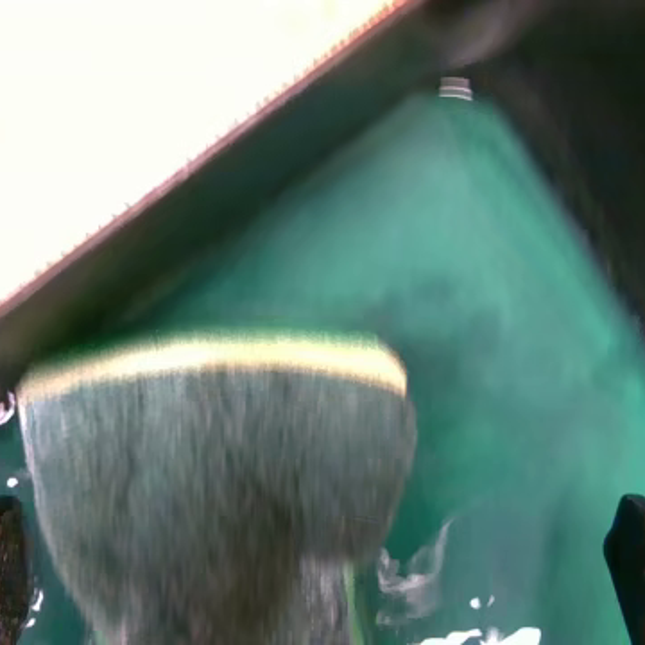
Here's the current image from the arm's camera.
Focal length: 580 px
Prompt: Hooking the grey-green sponge seen at <215, 484> and towing it leftward across the picture would take it which way, away from the centre or toward the centre? Answer in JSON.
Response: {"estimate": "away from the centre"}

Prompt: Would you be wrong to say the dark green tray seen at <500, 285> is in neither the centre nor the left of the picture? Answer in JSON.
Response: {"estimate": "no"}

